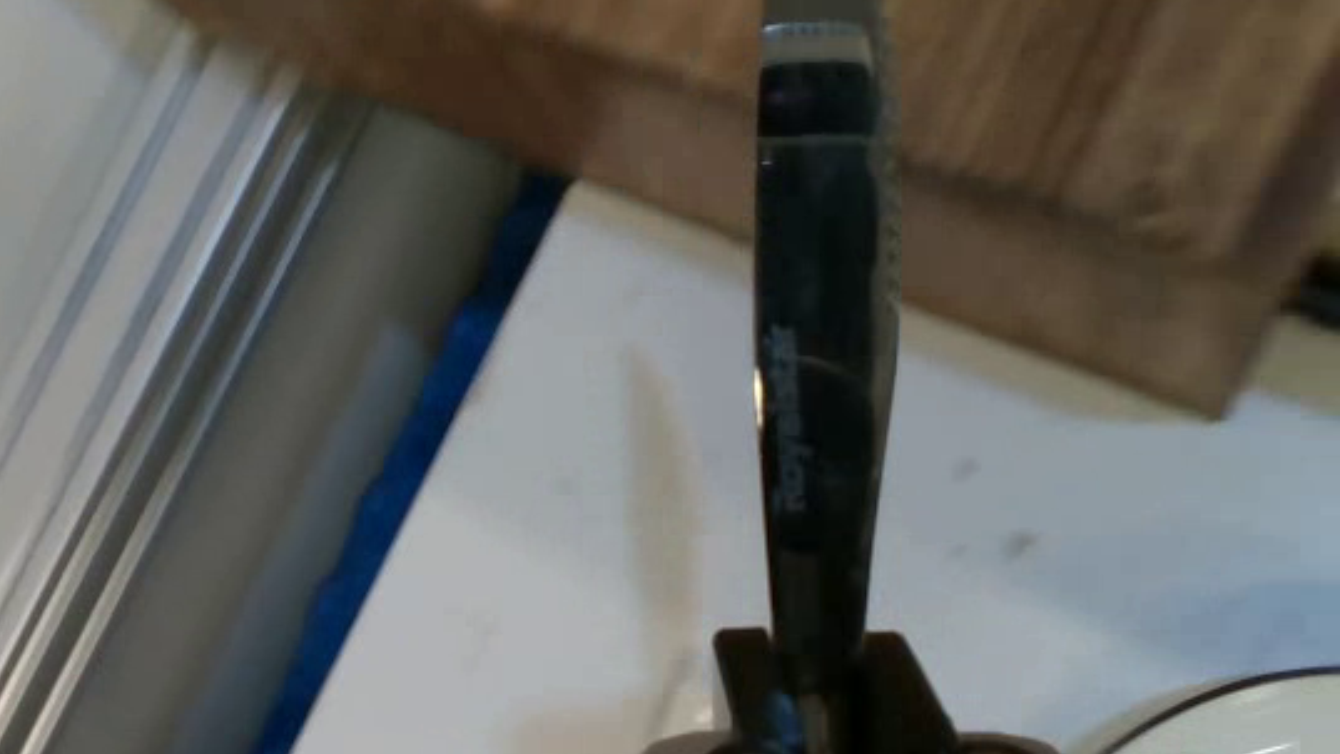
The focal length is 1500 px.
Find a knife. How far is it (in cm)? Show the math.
Pixel: (828, 187)
Edge pixels: (755, 337), (895, 337)
Apparent span = 895 - 755 = 140 px
Real span ≈ 1.5 cm
Depth = focal length · real span / apparent span = 1500 · 1.5 / 140 = 16.1 cm
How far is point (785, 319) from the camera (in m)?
0.165
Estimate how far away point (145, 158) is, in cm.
60.6
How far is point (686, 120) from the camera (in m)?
0.406
